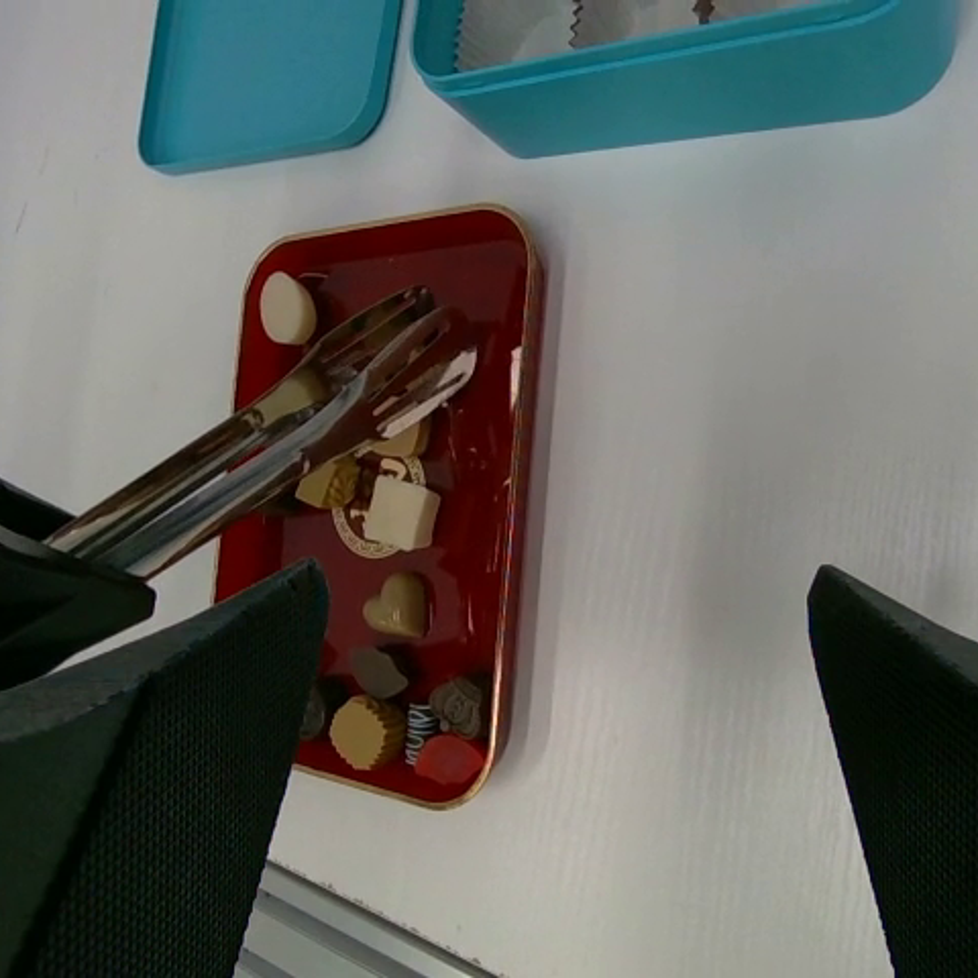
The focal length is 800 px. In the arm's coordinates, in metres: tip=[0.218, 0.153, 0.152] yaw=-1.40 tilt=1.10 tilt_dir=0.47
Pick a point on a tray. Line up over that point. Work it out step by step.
Tray: pixel (477, 306)
Going straight down, the gripper lands at: (779, 594)
Offset right in the picture ~ -0.123 m
Offset up in the picture ~ 0.121 m
Picture right, in the arm's axes = (cos(yaw), sin(yaw)) = (cos(-1.40), sin(-1.40)) = (0.170, -0.985)
Picture up, in the arm's axes = (-sin(yaw), cos(yaw)) = (0.985, 0.170)
Move = offset right * picture right + offset up * picture up = -0.123 * (0.170, -0.985) + 0.121 * (0.985, 0.170) = (0.098, 0.142) m
New position = tip + move = (0.218, 0.153) + (0.098, 0.142) = (0.316, 0.295) m
Distance to move = sqrt(0.098**2 + 0.142**2) = 0.173 m
Lined up already (within 0.02 m)? 0.173 >= 0.02, so no
